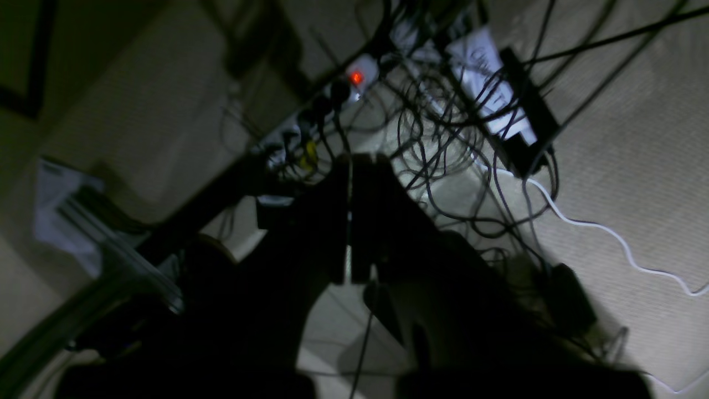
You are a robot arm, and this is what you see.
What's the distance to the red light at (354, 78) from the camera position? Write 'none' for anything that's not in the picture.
0.584 meters

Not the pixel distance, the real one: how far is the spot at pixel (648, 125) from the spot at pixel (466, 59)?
0.449 meters

